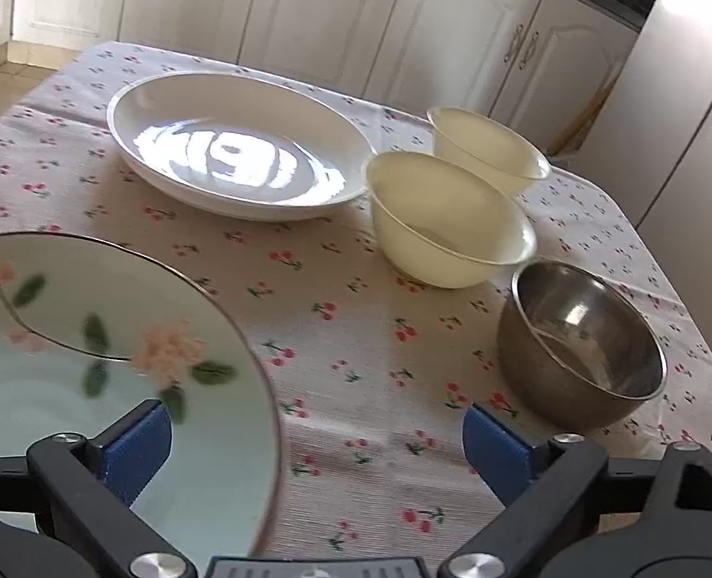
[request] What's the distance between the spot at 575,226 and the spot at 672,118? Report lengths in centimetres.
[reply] Approx. 65.0 cm.
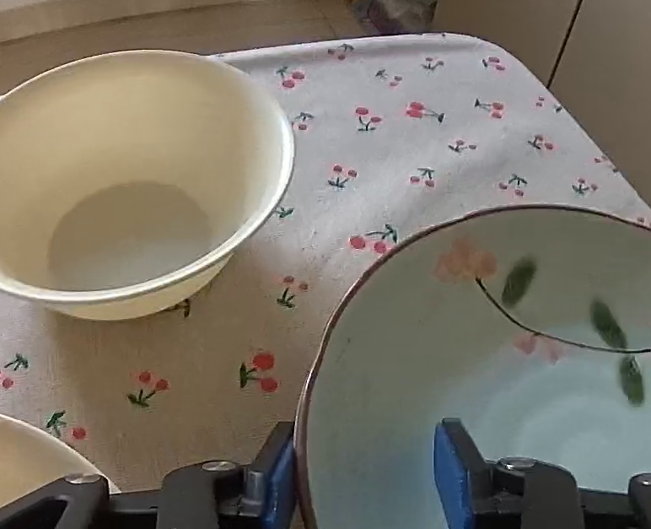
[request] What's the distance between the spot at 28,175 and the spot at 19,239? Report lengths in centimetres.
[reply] Approx. 2.0 cm.
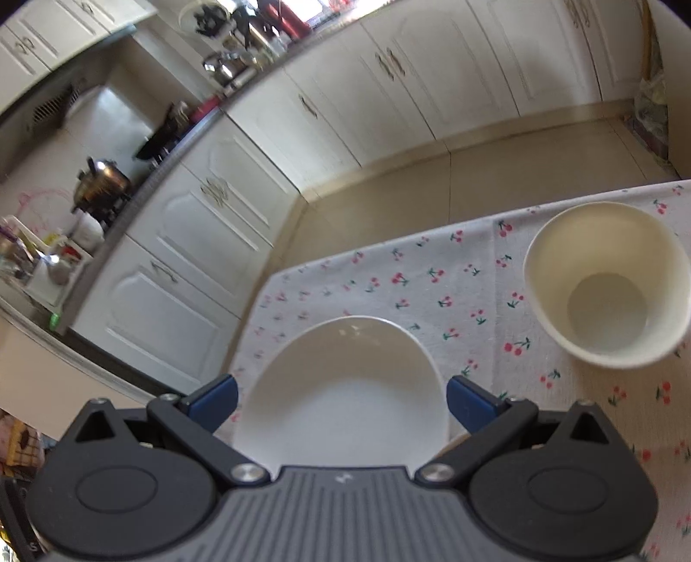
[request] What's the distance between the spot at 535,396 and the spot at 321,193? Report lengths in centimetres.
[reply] Approx. 157.2 cm.
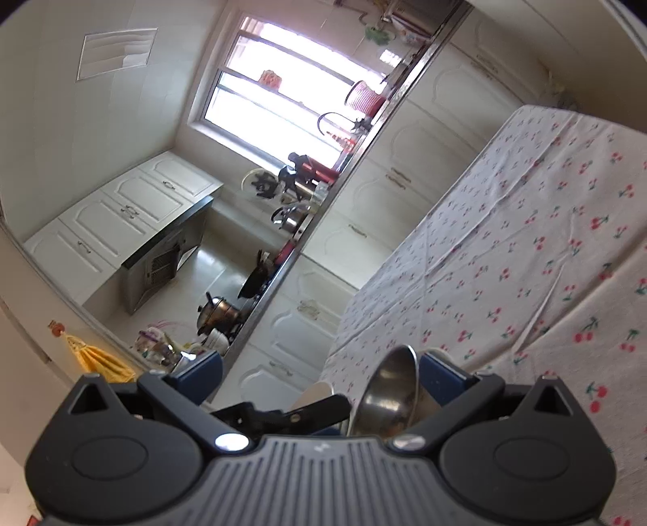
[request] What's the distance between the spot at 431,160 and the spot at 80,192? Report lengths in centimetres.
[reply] Approx. 208.5 cm.
